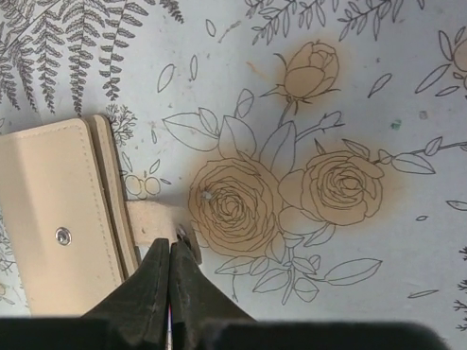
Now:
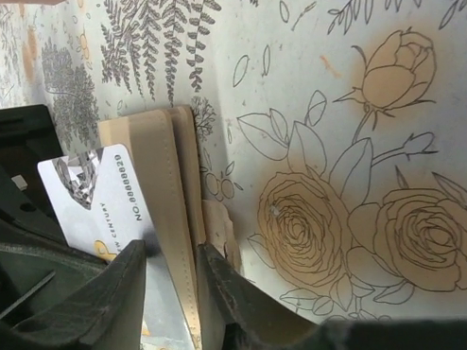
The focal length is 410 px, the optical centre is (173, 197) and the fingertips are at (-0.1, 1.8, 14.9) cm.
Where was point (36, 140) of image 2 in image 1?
out of view
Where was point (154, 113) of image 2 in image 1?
[67, 124]
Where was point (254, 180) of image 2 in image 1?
[184, 172]
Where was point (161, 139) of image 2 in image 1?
[79, 148]
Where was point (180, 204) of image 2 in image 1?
[104, 208]
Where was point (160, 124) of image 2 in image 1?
[77, 133]
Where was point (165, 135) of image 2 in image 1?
[85, 144]
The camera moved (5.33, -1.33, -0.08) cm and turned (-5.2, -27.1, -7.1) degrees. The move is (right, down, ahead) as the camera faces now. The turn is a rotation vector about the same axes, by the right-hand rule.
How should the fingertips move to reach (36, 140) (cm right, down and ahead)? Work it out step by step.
Same point in image 1: out of view, so can't triangulate
Depth by eye ≈ 36.8 cm
Right of the camera = (x - centre x) × depth / focal length = (36 - 173) × 36.8 / 410 = -12.3 cm
Down from the camera = (y - centre y) × depth / focal length = (140 - 197) × 36.8 / 410 = -5.1 cm
From the fingertips = (right, down, depth) - fingertips = (-12.3, -5.1, 36.8) - (-0.1, 1.8, 14.9) = (-12.2, -6.9, 21.9) cm
If I closed now, would that point be between the fingertips? no
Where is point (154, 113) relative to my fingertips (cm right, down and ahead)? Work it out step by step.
Same point in image 1: (67, 124)
Lens distortion: small
Without the rotation = (67, 124) rotated by (5.2, 27.1, 7.1) degrees = (277, 84)
Shift in x = 277 - 154 = 123 px
Pixels from centre = 277 - 173 = 104 px
Depth = (focal length × move right - pixels from centre × move ahead) / shift = (410 × 5.33 - 104 × (-0.08)) / 123 = (2185.3 - (-8.32)) / 123 = 2193.62 / 123 = 17.8 cm
Right of the camera = (x - centre x) × depth / focal length = (154 - 173) × 17.8 / 410 = -0.8 cm
Down from the camera = (y - centre y) × depth / focal length = (113 - 197) × 17.8 / 410 = -3.6 cm
From the fingertips = (right, down, depth) - fingertips = (-0.8, -3.6, 17.8) - (-0.1, 1.8, 14.9) = (-0.7, -5.4, 2.9) cm
If I closed now, would that point be between the fingertips? no
